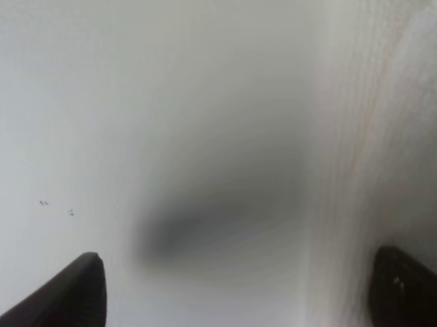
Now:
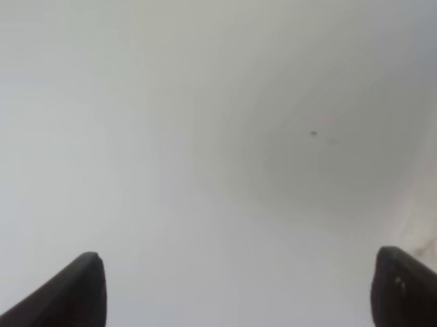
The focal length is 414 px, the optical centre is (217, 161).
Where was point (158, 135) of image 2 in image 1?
out of view
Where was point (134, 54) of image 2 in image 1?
out of view
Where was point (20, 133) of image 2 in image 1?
out of view
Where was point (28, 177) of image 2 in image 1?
out of view
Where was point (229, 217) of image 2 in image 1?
out of view
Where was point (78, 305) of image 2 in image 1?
on the gripper
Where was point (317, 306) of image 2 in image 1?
out of view
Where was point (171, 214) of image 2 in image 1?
out of view
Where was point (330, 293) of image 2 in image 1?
out of view
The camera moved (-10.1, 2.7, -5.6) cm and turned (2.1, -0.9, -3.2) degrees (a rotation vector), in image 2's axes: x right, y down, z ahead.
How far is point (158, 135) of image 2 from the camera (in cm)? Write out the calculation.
Same point in image 1: out of view, so can't triangulate
Depth ≈ 19.7 cm
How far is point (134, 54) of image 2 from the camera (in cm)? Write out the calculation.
Same point in image 1: out of view, so can't triangulate
Depth ≈ 19.1 cm
